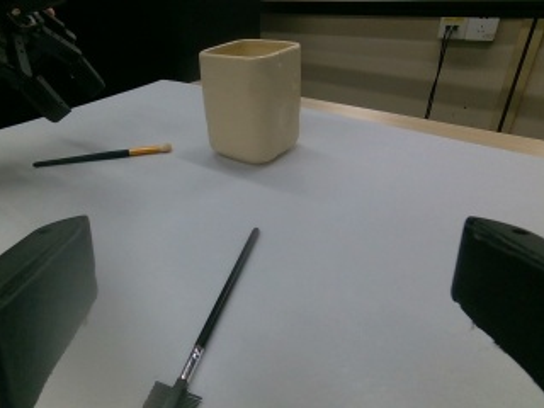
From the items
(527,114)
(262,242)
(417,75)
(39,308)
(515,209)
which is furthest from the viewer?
(417,75)

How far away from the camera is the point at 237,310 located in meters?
0.227

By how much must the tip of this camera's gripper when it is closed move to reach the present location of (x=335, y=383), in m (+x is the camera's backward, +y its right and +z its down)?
(-0.074, 0.033, 0.081)

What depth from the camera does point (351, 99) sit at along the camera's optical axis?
163.5 centimetres

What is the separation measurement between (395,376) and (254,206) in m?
0.177

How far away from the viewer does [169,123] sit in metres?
0.505

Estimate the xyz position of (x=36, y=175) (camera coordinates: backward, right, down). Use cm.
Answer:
(-38.1, -25.8, -3.1)

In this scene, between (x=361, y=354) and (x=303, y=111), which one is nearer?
(x=361, y=354)

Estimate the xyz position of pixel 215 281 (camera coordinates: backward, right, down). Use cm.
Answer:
(-24.8, -3.9, 5.3)

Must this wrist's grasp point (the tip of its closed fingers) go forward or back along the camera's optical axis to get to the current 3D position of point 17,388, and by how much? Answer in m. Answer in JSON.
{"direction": "back", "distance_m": 0.056}

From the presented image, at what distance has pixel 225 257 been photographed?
0.268 m

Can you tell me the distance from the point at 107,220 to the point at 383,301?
0.229m

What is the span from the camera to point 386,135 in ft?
1.460

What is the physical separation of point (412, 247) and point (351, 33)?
1441mm

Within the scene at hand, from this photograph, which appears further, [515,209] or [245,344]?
[515,209]

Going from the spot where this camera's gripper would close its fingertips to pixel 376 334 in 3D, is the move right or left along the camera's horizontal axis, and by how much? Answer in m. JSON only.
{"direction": "right", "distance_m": 0.059}

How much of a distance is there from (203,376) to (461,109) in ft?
4.894

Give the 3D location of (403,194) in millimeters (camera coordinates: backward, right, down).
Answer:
(-335, 115, -8)

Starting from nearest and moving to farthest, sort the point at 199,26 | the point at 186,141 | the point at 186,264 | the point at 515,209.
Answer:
the point at 186,264, the point at 515,209, the point at 186,141, the point at 199,26

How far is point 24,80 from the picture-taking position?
30.3 cm

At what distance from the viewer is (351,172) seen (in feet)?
1.219

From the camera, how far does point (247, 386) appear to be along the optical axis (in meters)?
0.185

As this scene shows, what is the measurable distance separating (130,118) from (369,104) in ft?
4.157

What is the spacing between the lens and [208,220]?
12.11 inches

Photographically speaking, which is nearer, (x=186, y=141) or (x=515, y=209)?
(x=515, y=209)

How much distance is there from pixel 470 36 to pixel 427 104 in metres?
0.263

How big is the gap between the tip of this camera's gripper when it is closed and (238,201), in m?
0.222
